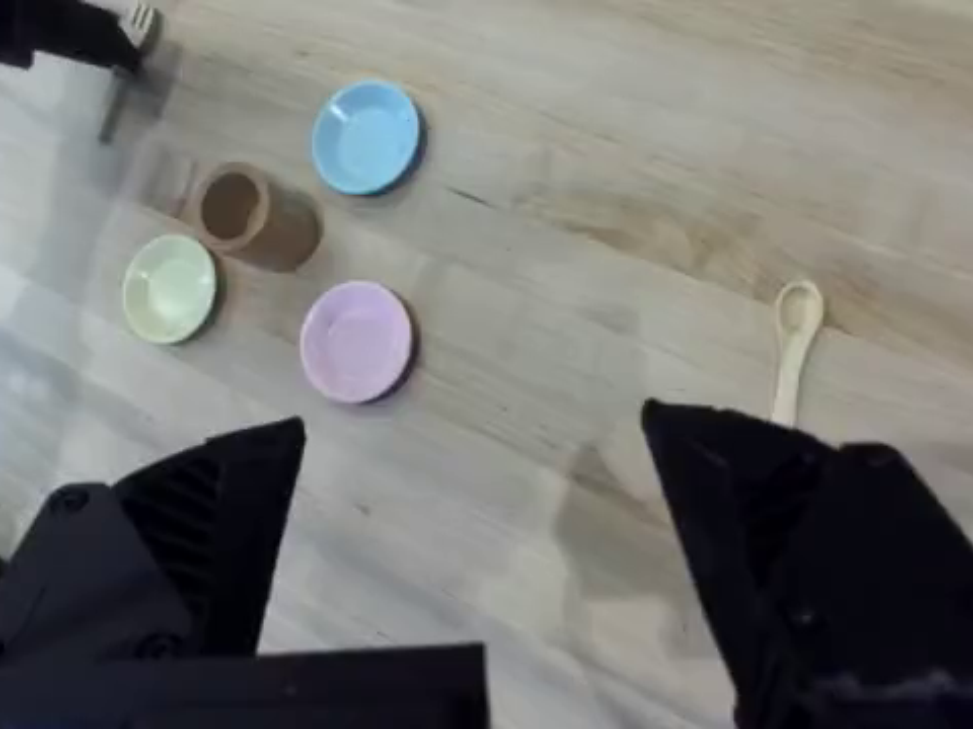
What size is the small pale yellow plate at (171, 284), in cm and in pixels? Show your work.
Real size ≈ 7.9 cm
Edges: (169, 235), (169, 343)
Size in the image = 343 - 235 = 108 px
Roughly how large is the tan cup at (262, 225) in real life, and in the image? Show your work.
Real size ≈ 8.2 cm
Edges: (197, 187), (311, 254)
Size in the image = √((311 - 197)² + (254 - 187)²) = 132 px
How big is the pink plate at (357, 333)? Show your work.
Real size ≈ 7.7 cm
Edges: (356, 282), (356, 401)
Size in the image = 401 - 282 = 119 px
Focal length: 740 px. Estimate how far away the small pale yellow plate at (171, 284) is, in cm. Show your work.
Depth = focal length × real size / size in the image = 740 × 7.9 / 108 = 54.1 cm
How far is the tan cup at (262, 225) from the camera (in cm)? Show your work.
Depth = focal length × real size / size in the image = 740 × 8.2 / 132 = 46.0 cm
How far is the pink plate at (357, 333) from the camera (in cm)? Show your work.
Depth = focal length × real size / size in the image = 740 × 7.7 / 119 = 47.9 cm
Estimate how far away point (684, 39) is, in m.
0.445
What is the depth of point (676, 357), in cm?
42.2
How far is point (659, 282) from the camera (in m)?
0.430
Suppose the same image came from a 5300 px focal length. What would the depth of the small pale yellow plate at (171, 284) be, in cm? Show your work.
Depth = focal length × real size / size in the image = 5300 × 7.9 / 108 = 387.7 cm
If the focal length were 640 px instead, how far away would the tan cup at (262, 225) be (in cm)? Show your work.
Depth = focal length × real size / size in the image = 640 × 8.2 / 132 = 39.8 cm
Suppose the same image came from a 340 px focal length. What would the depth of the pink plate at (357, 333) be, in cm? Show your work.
Depth = focal length × real size / size in the image = 340 × 7.7 / 119 = 22.0 cm
